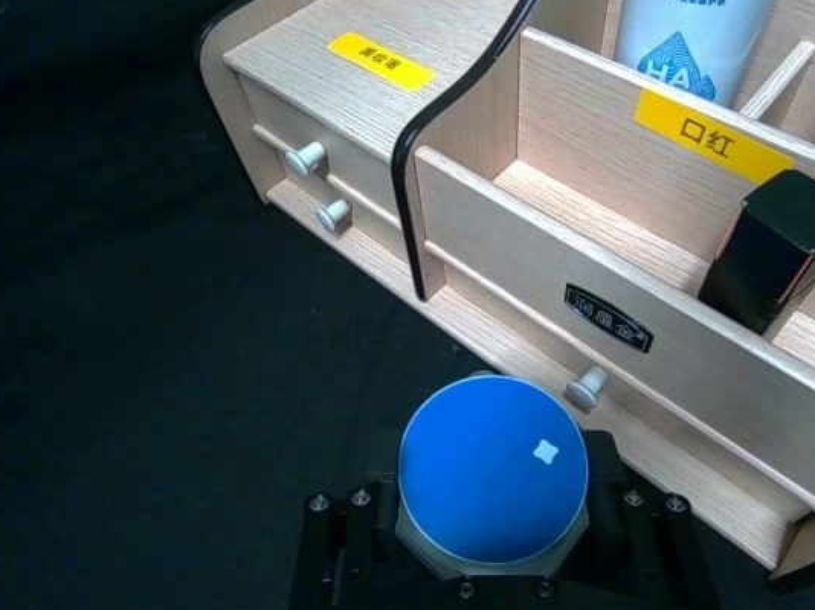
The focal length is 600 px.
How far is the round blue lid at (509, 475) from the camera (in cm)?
14.8
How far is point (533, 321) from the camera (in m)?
0.215
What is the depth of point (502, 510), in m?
0.144
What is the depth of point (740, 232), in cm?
14.0
